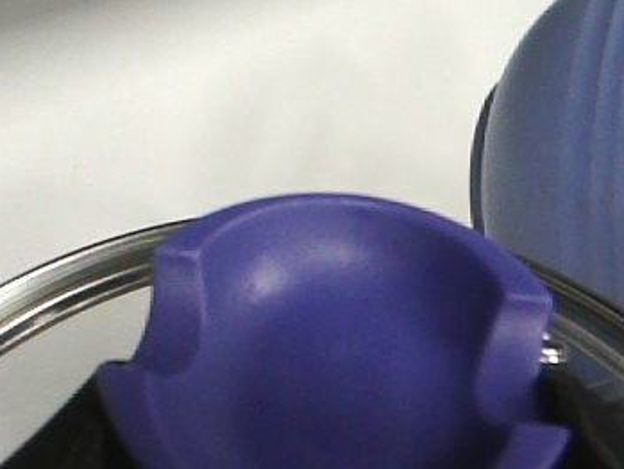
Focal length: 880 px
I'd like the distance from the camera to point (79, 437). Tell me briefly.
Around 9.3 centimeters.
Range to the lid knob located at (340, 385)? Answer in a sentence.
Its depth is about 11.8 centimeters.
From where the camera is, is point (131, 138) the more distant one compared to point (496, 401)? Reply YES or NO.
YES.
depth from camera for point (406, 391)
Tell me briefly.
Around 11.6 centimeters.
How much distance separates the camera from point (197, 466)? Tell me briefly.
Estimated at 10.0 centimeters.
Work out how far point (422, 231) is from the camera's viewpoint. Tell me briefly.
Close to 13.1 centimeters.
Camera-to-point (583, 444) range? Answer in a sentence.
That's 9.4 centimeters.
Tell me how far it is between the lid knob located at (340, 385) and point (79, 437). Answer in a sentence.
The distance is about 3.7 centimeters.
